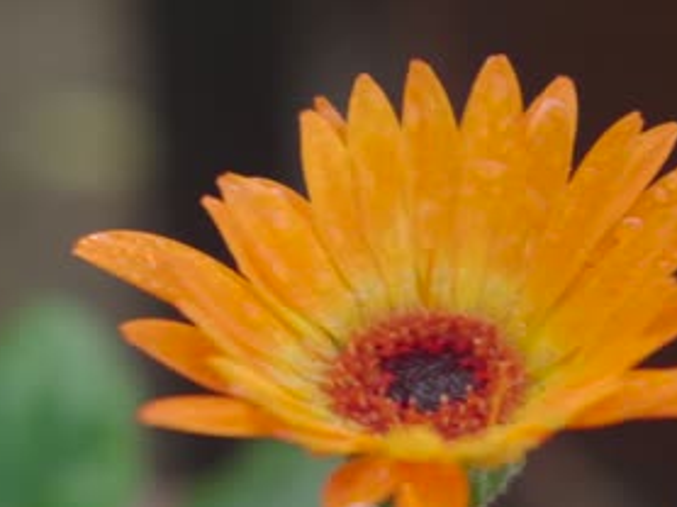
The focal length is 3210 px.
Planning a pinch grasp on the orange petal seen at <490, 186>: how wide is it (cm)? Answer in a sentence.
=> For the orange petal seen at <490, 186>, the width is 0.7 cm.
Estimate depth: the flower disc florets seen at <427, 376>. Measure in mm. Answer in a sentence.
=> The distance between the lens and the flower disc florets seen at <427, 376> is 378 mm.
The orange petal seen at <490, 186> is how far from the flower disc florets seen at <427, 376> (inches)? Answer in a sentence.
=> Going straight from the flower disc florets seen at <427, 376> to the orange petal seen at <490, 186> covers 1.6 in.
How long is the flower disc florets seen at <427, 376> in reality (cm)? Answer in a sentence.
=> At full length, the flower disc florets seen at <427, 376> measures close to 2.2 cm.
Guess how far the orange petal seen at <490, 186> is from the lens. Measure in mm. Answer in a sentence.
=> The distance between the lens and the orange petal seen at <490, 186> is 343 mm.
